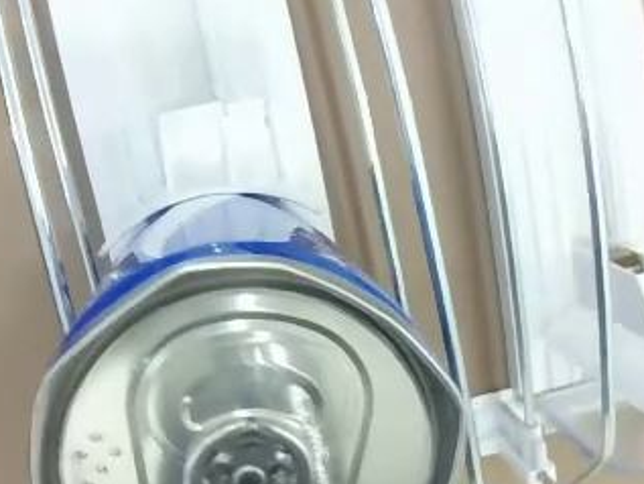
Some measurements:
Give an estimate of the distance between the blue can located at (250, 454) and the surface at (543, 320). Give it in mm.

172

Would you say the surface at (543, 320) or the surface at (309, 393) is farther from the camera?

surface at (543, 320)

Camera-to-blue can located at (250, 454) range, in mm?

80

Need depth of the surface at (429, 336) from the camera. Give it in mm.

230

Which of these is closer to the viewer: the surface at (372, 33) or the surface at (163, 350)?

surface at (163, 350)

